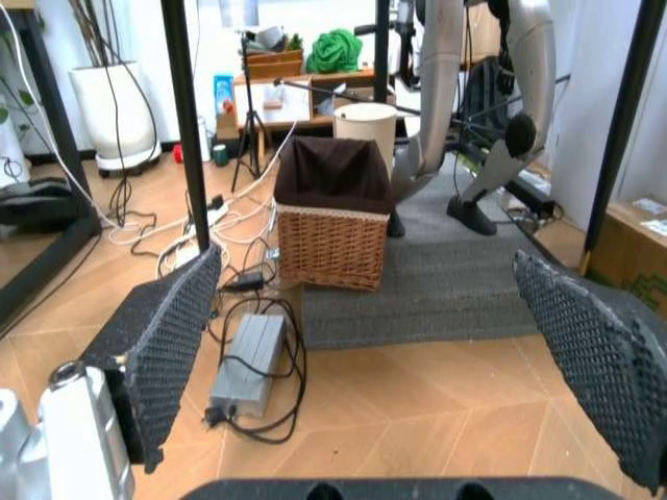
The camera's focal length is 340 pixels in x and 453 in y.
1. How far is the spot at 79,302 from me, looking through this camera?
121.8 cm
2. From the camera's viewpoint, is the spot at 410,176 closer in than the spot at 191,318?
no
3. If you stretched a string from the spot at 410,176 straight to the spot at 610,259, how long would it be?
67.8 cm
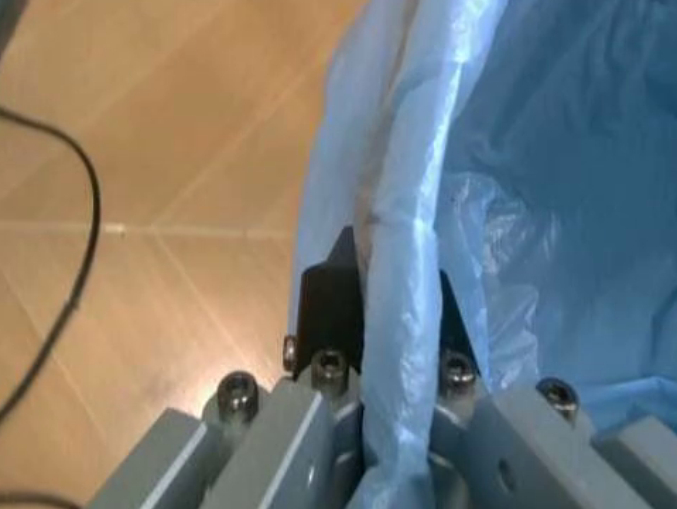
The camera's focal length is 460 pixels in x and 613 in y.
4. How far is the spot at 74,348 from me, looking through this camera?
47.4 cm
5. From the camera's viewpoint, is the spot at 99,467 closer in than the spot at 639,273?
no
6. If you stretched a string from the spot at 639,273 straight to the spot at 74,348, how long would it be?
49.6 cm
